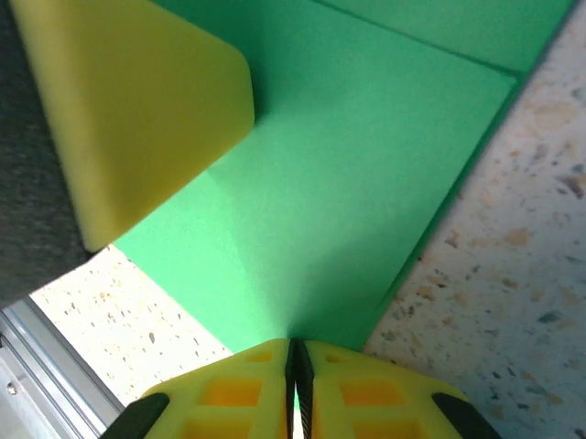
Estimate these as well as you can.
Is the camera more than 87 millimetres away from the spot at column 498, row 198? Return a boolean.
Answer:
False
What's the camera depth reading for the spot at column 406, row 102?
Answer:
59 millimetres
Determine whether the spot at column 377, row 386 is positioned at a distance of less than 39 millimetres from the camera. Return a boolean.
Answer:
False
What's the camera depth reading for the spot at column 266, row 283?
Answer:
91 millimetres
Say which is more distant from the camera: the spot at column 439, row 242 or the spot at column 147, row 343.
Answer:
The spot at column 147, row 343
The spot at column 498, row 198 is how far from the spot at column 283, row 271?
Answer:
48 millimetres
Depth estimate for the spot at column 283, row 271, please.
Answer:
86 millimetres
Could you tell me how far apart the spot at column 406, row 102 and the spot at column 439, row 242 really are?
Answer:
25 millimetres
